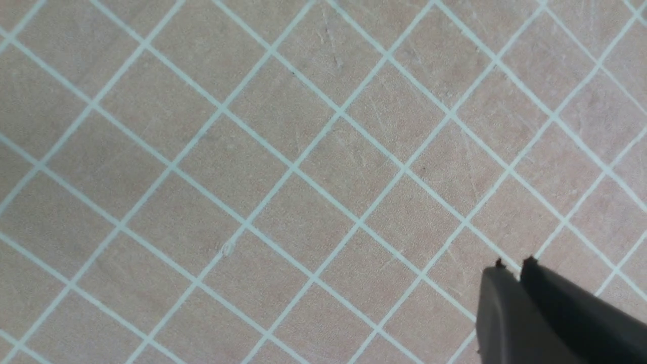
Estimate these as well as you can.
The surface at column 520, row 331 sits 9 cm from the camera.
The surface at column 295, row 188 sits 25 cm from the camera.
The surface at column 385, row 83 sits 25 cm from the camera.
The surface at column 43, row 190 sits 23 cm from the camera.
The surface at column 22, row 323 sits 23 cm from the camera.
